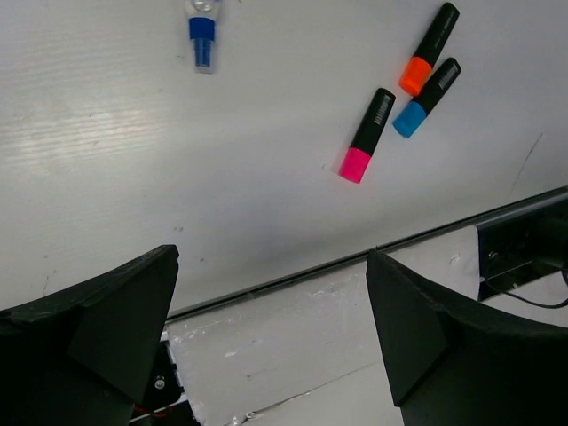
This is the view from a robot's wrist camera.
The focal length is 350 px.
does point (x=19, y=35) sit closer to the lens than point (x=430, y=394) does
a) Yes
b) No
b
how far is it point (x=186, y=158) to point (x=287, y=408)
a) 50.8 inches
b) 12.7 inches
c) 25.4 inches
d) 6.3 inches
b
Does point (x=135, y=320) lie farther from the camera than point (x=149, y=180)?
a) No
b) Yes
a
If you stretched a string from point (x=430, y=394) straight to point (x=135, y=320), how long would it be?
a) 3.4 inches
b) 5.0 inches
a
